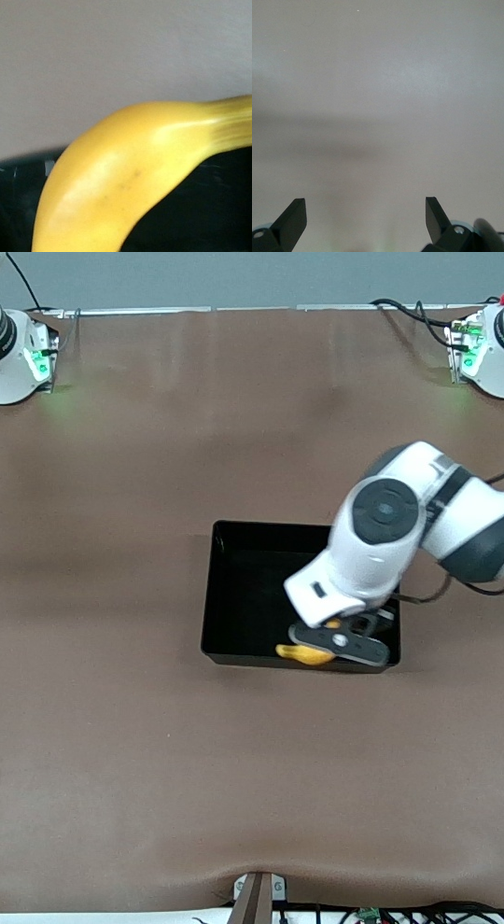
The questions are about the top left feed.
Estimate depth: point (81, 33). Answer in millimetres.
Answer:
293 millimetres
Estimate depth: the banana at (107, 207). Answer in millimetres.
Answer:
119 millimetres
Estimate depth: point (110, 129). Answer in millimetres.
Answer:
124 millimetres
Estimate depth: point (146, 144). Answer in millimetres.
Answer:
120 millimetres
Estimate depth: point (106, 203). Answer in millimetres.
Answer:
119 millimetres
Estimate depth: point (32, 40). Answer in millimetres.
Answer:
288 millimetres
